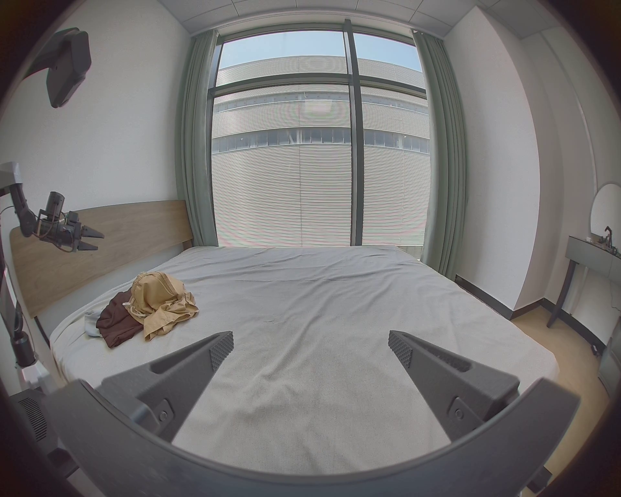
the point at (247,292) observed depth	0.715 m
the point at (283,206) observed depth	1.548 m
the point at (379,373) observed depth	0.322 m
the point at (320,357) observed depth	0.387 m
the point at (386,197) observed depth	1.418 m
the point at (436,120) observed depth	1.079 m
